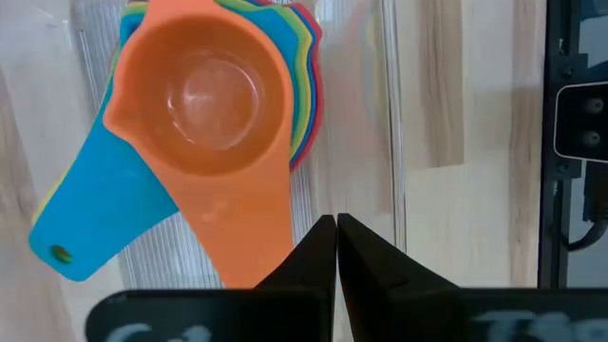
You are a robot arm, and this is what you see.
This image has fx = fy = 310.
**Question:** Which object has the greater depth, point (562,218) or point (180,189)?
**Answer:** point (562,218)

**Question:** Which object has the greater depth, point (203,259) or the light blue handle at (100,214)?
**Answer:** point (203,259)

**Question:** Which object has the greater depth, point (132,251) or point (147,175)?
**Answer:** point (132,251)

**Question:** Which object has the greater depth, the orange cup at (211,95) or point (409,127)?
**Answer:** point (409,127)

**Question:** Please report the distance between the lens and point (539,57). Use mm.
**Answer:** 187 mm

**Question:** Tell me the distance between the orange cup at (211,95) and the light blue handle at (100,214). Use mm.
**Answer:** 59 mm

